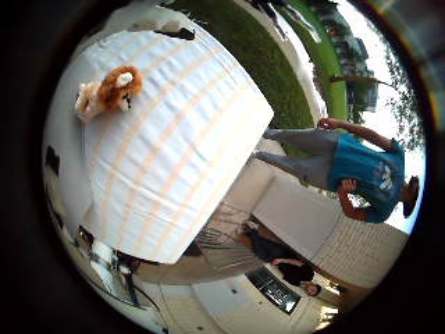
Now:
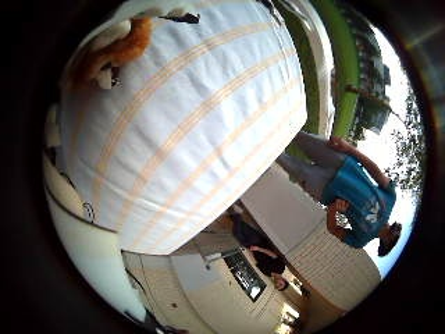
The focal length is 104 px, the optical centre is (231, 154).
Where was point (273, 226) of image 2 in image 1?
[292, 233]
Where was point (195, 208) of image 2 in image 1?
[186, 199]
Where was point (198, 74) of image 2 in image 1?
[169, 101]
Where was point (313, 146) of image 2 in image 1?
[304, 139]
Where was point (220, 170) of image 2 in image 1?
[198, 162]
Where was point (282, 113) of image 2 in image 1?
[241, 111]
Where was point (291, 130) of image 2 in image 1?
[257, 123]
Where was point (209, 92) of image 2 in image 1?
[178, 109]
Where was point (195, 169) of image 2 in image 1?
[178, 161]
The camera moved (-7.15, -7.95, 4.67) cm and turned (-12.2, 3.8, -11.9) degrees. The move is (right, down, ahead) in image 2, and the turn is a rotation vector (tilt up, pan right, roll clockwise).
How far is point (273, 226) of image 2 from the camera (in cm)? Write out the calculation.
In image 1: (292, 233)
Lens distortion: too large to triangulate
Depth by eye ≈ 120.5 cm
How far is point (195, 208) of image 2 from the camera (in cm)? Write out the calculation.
In image 1: (186, 199)
Lens distortion: too large to triangulate
Depth by eye ≈ 20.3 cm
